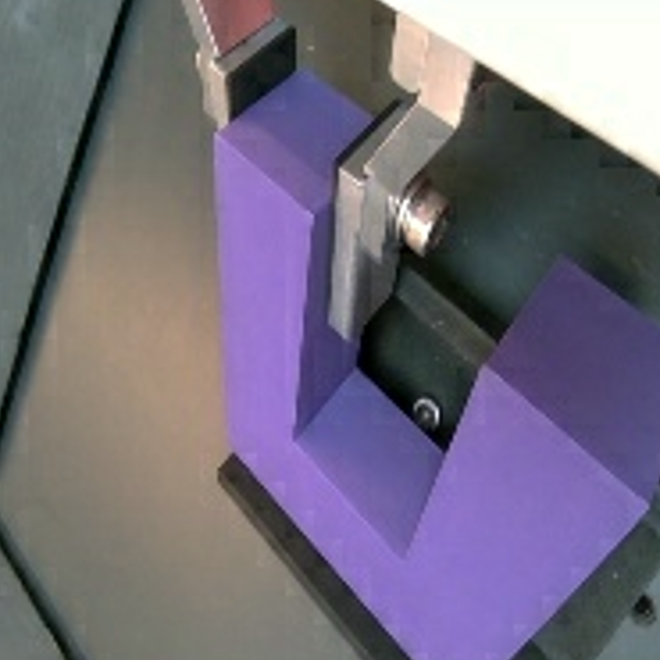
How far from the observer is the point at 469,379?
190 millimetres

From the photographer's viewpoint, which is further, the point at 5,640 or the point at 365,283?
the point at 5,640

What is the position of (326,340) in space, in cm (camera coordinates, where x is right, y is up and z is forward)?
(-0.1, -0.2, 15.1)

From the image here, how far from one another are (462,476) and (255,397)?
7.0cm

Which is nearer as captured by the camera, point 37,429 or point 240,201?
point 240,201

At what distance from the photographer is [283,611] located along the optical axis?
9.02 inches

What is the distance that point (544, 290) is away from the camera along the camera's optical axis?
114mm

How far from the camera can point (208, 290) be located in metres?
0.244

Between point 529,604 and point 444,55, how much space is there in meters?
0.088

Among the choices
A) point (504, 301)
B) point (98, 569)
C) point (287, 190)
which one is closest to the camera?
point (287, 190)

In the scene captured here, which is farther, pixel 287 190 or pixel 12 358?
pixel 12 358

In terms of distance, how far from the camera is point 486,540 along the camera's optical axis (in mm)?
124

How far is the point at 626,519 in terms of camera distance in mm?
96

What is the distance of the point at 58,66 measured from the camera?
0.255 metres

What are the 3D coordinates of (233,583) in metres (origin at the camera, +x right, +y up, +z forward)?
(-0.043, -0.084, 0.239)

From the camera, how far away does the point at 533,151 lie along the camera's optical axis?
0.616 ft

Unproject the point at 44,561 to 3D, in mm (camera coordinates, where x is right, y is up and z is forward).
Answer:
(-161, -98, 295)

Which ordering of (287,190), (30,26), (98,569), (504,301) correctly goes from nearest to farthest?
(287,190) → (504,301) → (30,26) → (98,569)

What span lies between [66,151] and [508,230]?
207mm

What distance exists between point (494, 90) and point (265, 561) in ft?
0.529

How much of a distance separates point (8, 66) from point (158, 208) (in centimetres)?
8.7

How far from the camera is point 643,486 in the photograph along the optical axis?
94mm

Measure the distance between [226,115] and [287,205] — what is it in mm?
26
